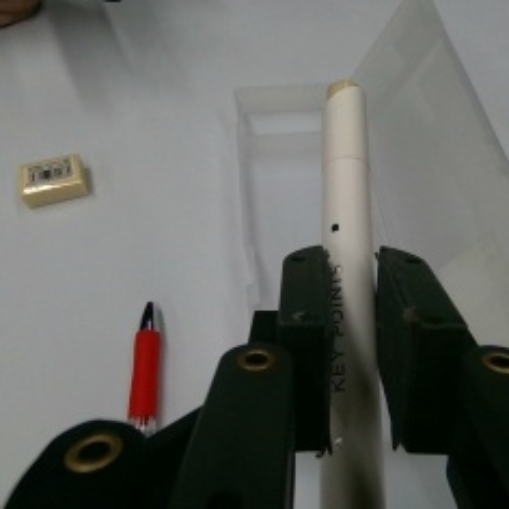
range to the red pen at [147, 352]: 21 centimetres
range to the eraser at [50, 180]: 25 centimetres
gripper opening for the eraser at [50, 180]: 3 centimetres
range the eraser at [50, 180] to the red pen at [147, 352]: 12 centimetres
